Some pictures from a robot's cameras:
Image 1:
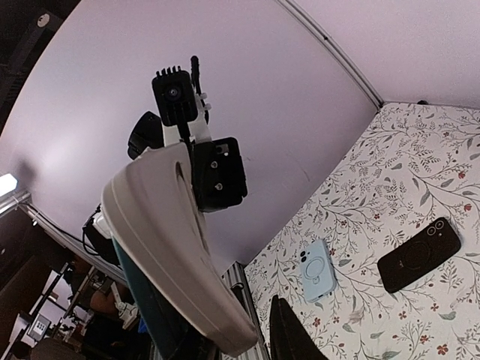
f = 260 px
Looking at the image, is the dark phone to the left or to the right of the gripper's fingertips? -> right
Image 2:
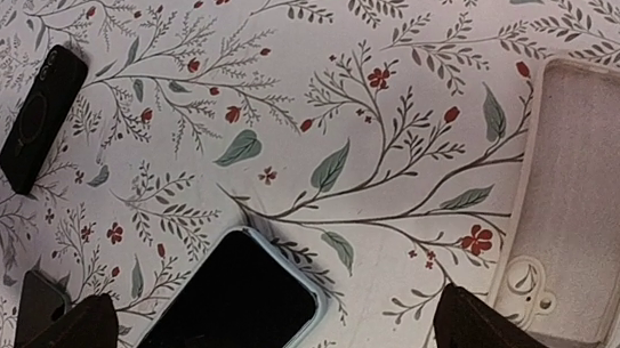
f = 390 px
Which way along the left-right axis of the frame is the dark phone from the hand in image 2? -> left
